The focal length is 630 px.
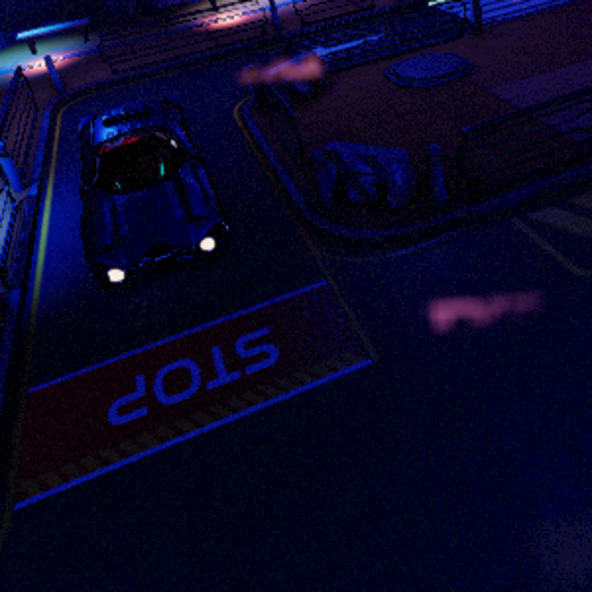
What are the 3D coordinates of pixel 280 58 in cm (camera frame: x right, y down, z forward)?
(-46, -709, 1781)

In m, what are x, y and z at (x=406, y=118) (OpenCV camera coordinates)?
(2.32, -3.73, 12.55)

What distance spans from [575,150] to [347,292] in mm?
4932

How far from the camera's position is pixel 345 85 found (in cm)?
1465

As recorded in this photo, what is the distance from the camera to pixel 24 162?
571 inches

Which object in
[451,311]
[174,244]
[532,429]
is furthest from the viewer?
[174,244]

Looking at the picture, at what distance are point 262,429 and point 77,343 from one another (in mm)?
3418

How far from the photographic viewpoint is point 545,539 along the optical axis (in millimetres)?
5912

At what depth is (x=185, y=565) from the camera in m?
6.64

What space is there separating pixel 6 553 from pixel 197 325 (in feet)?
10.7

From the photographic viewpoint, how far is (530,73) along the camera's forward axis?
13.1m

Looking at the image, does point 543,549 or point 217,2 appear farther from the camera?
point 217,2

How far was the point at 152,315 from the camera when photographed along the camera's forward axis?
9661 mm

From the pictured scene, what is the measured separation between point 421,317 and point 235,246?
363 centimetres

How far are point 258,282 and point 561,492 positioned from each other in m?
5.12

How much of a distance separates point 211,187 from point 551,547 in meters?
6.85

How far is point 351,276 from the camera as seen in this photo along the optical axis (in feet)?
30.6

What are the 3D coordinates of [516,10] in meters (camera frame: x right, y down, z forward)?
(6.69, -8.65, 17.25)

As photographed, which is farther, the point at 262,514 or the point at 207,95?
the point at 207,95

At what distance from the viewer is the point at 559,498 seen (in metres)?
6.14

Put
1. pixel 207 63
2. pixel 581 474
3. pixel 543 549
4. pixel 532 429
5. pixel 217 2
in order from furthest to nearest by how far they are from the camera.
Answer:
pixel 217 2 > pixel 207 63 > pixel 532 429 > pixel 581 474 > pixel 543 549

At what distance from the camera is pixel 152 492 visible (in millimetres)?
7348

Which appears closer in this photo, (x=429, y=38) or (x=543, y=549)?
(x=543, y=549)
